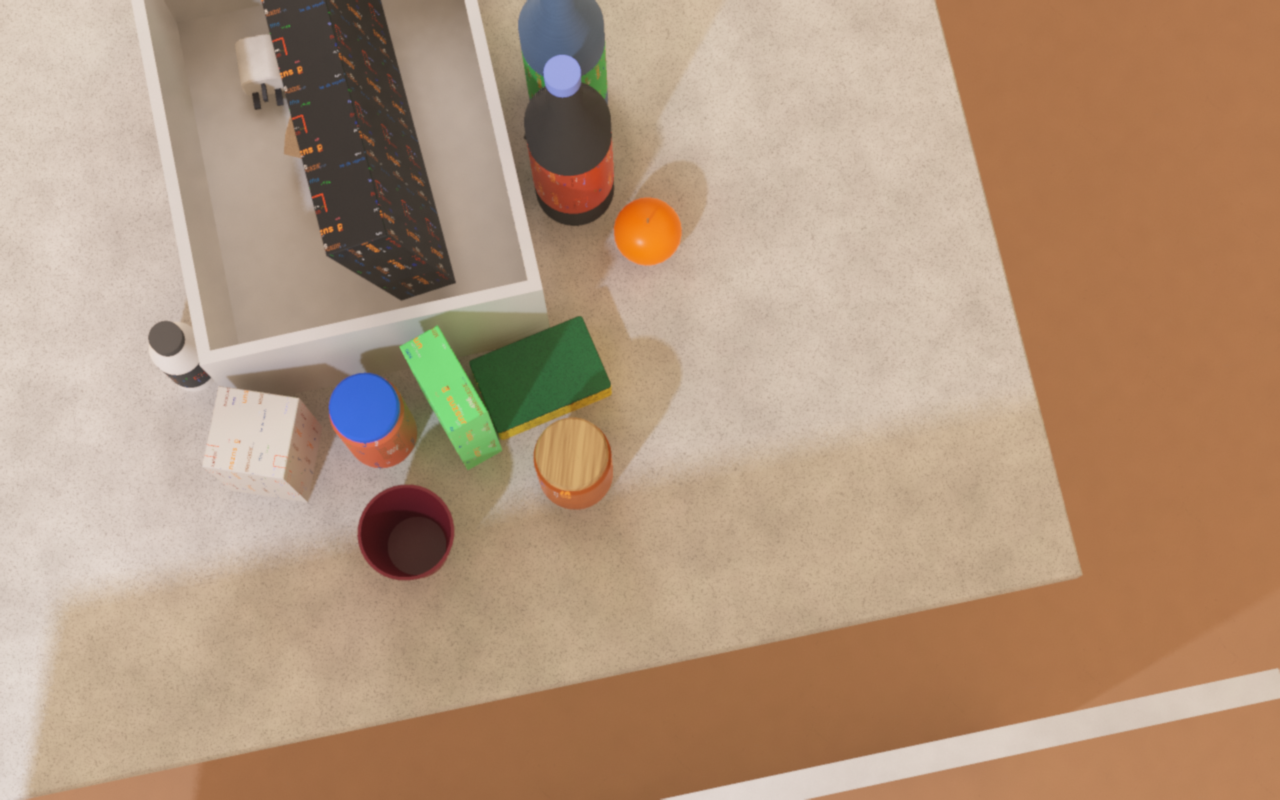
is the bottle at column 570, row 145 further away than 420 cm from cam
=> No.
What's the camera depth reading for the cup at column 406, row 532? Roughly is fine.
=> 184 cm.
Please tell me whether the spot at column 565, row 776 or the spot at column 233, row 339 is farther from the camera.
=> The spot at column 565, row 776.
